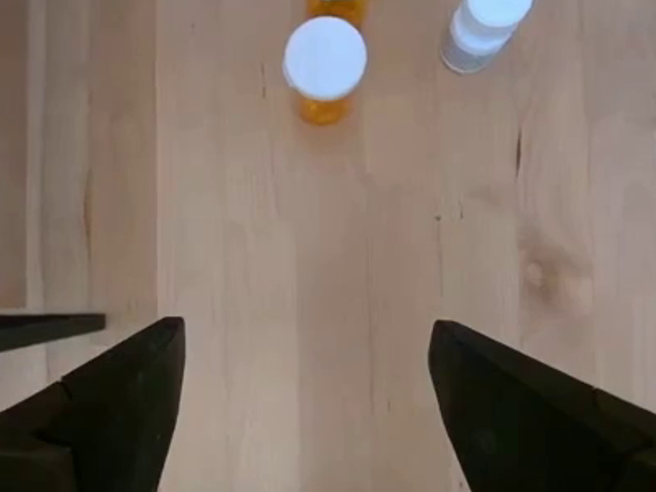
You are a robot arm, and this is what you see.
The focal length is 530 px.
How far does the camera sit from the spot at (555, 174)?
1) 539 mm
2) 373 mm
2
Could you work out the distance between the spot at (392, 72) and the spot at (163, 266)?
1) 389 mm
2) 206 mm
2
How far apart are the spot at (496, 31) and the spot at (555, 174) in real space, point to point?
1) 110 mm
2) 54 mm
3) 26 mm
1
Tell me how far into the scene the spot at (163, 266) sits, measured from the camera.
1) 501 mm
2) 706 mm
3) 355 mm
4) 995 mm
3
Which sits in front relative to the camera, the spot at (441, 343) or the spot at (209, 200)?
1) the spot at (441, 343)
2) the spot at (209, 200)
1
